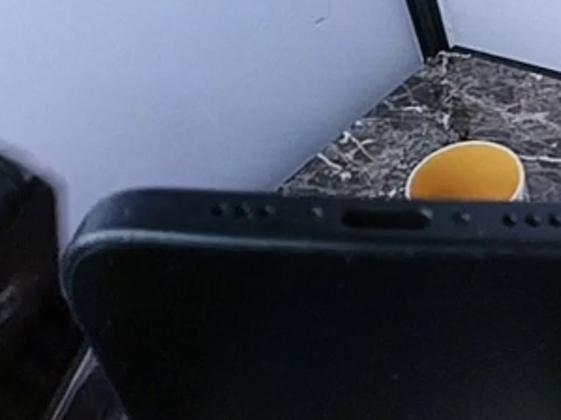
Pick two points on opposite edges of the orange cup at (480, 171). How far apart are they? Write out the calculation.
Actual size ≈ 8.5 cm
Edge pixels: (411, 171), (524, 171)
Size in pixels = 524 − 411 = 113 px
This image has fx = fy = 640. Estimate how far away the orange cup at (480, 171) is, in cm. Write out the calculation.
Depth = focal length × actual size / size in pixels = 640 × 8.5 / 113 = 48.1 cm
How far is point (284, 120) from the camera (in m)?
0.758
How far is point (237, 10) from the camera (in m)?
0.678
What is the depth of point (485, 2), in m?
0.785
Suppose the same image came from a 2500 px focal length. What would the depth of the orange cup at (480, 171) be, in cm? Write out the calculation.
Depth = focal length × actual size / size in pixels = 2500 × 8.5 / 113 = 188.1 cm
